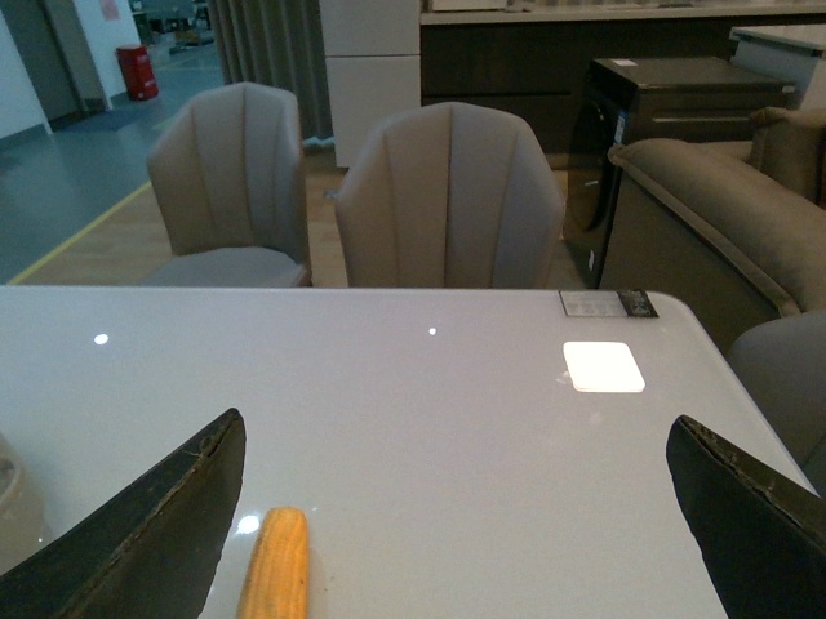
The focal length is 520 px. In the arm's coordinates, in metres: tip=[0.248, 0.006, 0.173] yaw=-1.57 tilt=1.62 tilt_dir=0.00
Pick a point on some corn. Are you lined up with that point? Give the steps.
Corn: pixel (274, 593)
Spot straight below the gripper: below the image
Error right in the image ≈ -0.115 m
Error up in the image ≈ 0.151 m
Image right, in the arm's axes = (cos(yaw), sin(yaw)) = (cos(-1.57), sin(-1.57)) = (0.001, -1.000)
Image up, in the arm's axes = (-sin(yaw), cos(yaw)) = (1.000, 0.001)
Move = error right · image right + error up · image up = -0.115 · (0.001, -1.000) + 0.151 · (1.000, 0.001) = (0.151, 0.115) m
Goal = tip + move = (0.248, 0.006) + (0.151, 0.115) = (0.399, 0.121) m
Distance to move = √(0.151² + 0.115²) = 0.190 m
Lined up (within 0.02 m)? 0.190 ≥ 0.02, so no
